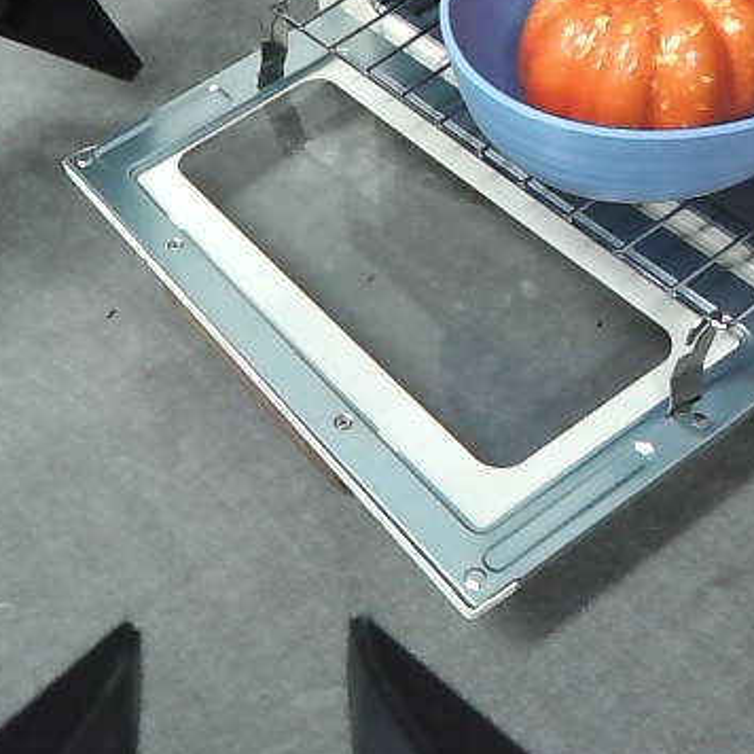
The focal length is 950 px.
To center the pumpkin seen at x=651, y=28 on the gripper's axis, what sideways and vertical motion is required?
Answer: 12.5 cm to the right; 7.8 cm up
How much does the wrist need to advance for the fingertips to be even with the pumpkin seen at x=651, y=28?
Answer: 21.1 cm
